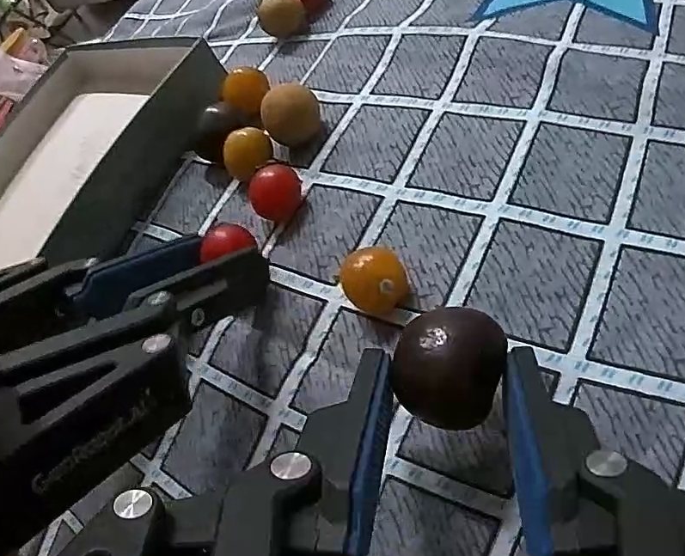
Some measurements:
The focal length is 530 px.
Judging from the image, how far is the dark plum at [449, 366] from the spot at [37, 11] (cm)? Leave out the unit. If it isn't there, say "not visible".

291.2

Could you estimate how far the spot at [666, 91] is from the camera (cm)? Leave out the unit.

15.2

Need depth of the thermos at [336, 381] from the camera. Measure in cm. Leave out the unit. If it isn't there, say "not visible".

not visible

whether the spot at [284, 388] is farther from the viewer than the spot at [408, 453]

yes

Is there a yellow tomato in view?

yes

